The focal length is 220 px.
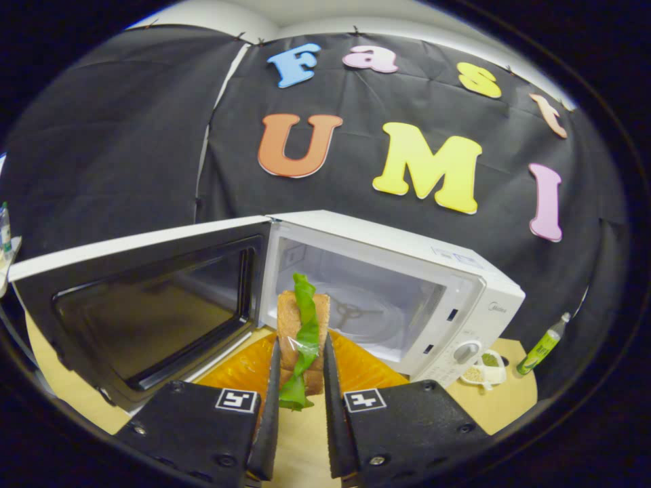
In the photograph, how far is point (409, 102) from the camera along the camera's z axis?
55.6 cm

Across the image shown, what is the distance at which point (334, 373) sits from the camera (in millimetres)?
86

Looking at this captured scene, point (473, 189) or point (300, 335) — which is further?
point (473, 189)

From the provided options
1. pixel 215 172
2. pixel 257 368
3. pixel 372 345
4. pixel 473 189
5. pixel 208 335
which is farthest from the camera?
pixel 215 172

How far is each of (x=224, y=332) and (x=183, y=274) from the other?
0.553 feet

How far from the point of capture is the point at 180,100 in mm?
595

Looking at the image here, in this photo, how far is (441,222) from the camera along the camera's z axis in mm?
608

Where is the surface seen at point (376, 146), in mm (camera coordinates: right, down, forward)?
(172, -355, 620)

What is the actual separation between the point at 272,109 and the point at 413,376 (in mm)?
970

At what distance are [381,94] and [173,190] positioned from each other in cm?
93.9

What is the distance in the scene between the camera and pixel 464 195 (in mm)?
562

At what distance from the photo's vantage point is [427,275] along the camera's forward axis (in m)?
0.277

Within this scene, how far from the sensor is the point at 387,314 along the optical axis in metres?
0.475

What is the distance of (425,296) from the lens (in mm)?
378

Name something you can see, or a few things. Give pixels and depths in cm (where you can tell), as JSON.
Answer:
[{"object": "door", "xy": [144, 305], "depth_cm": 15.0}, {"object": "sandwich", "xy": [302, 331], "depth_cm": 11.8}, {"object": "microwave", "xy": [401, 285], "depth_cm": 55.3}, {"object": "bottle", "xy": [543, 346]}]

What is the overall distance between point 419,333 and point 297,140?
713 mm

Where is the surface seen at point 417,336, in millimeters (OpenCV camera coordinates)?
(157, 170, 305)

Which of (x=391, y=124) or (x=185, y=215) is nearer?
(x=391, y=124)
